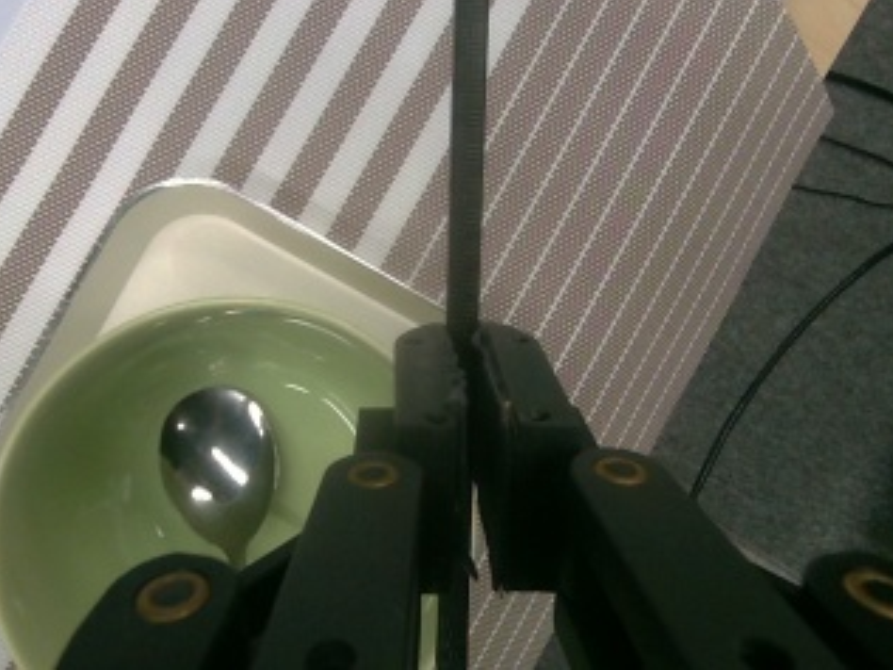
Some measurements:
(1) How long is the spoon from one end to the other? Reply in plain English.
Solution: That's around 1.9in.
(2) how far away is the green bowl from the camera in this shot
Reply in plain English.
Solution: About 6.9in.
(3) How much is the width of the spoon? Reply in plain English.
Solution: roughly 1.3in
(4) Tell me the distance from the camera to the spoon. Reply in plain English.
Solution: It's 7.6in away.
